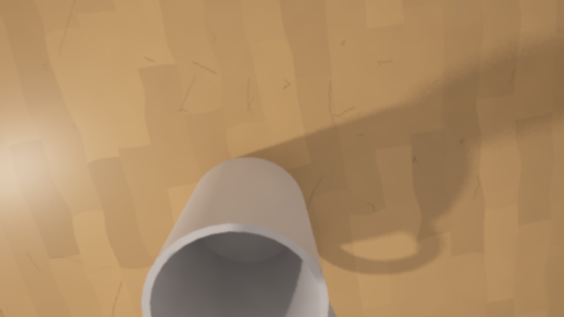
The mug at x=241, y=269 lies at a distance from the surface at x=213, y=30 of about 5.4 in.
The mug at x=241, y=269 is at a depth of 8.8 in.
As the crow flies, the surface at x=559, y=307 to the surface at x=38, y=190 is 13.6 in.
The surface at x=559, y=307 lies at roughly 10.0 in from the camera.
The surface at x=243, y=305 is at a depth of 7.5 in.
